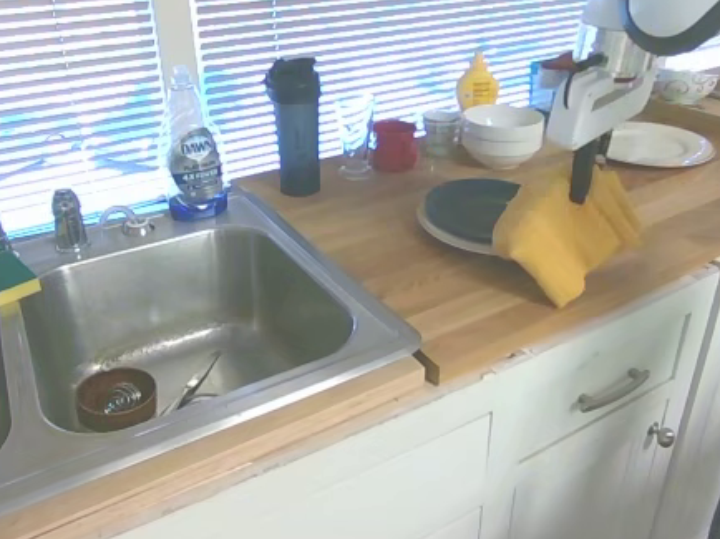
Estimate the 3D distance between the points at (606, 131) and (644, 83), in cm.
8.2
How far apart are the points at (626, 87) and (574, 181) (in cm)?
13.0
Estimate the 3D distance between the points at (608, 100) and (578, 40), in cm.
7.7
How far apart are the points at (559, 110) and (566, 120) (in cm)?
1.3
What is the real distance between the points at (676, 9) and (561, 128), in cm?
18.0
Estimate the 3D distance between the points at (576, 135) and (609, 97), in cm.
7.8
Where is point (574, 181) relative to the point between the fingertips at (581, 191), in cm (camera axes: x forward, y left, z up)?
-1.0, 1.2, 1.2
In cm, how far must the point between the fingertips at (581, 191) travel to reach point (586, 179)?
2.8
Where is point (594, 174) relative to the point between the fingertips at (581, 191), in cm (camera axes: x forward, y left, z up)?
-1.8, -1.0, 2.0
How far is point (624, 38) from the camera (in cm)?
70.8
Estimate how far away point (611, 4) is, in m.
0.703
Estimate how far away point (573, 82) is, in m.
0.706
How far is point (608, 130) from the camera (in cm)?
80.3
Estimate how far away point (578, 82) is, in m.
0.710
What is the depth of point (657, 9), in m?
0.587
